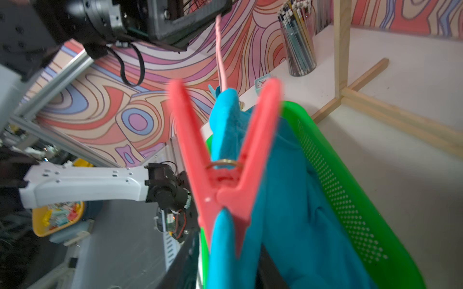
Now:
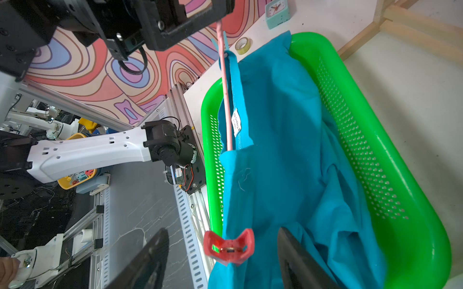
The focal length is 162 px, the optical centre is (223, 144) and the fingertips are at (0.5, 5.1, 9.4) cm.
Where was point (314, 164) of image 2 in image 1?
[302, 207]
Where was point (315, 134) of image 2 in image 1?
[301, 180]
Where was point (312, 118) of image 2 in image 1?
[297, 166]
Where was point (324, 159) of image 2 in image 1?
[310, 202]
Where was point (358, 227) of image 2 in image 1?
[351, 272]
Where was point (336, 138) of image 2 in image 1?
[318, 185]
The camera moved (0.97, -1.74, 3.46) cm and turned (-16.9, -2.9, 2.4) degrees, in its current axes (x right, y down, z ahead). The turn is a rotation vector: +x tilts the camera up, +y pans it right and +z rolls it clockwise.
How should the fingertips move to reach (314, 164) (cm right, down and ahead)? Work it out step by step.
Same point in image 1: (302, 207)
Lens distortion: small, but non-square pixels can throw off triangulation
Depth by eye: about 24.9 cm
Right of the camera: about 14.0 cm
Down from the camera: about 2.8 cm
From the fingertips = (right, down, depth) - fingertips = (14.0, 2.8, 24.9) - (0.5, 5.1, 9.4) = (13.5, -2.3, 15.5) cm
If I closed now, would that point be between the fingertips? no
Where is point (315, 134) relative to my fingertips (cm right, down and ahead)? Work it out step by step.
Same point in image 1: (301, 180)
Lens distortion: small
Corrected for the turn = (301, 180) rotated by (16.9, 2.9, -2.4) degrees = (310, 128)
Parallax in y = 128 - 134 = -6 px, too small to triangulate
Depth by eye: about 25.9 cm
Right of the camera: about 14.7 cm
Down from the camera: about -1.4 cm
From the fingertips = (right, down, depth) - fingertips = (14.7, -1.4, 25.9) - (0.5, 5.1, 9.4) = (14.2, -6.5, 16.5) cm
If I closed now, would that point be between the fingertips? no
